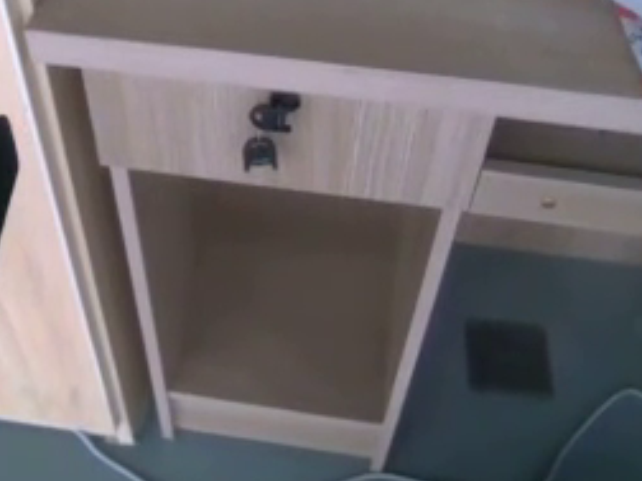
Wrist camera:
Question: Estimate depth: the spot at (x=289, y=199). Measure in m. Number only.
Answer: 1.055

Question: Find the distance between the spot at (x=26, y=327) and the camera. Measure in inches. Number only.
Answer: 29.5

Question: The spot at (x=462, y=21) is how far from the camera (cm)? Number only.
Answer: 52.6

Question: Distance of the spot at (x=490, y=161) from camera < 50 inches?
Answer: Yep.

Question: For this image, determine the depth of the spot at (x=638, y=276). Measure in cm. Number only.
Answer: 115.2

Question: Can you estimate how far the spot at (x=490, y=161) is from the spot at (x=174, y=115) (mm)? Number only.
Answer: 215

